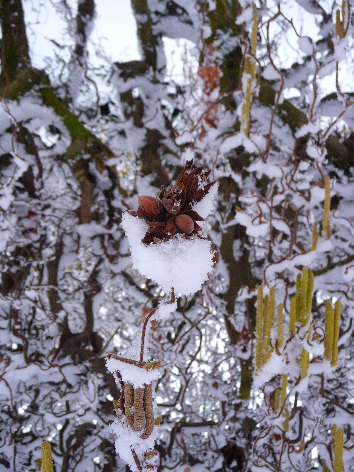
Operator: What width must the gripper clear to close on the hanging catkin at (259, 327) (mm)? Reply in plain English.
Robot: The span of the hanging catkin at (259, 327) from edge to edge is 6 mm.
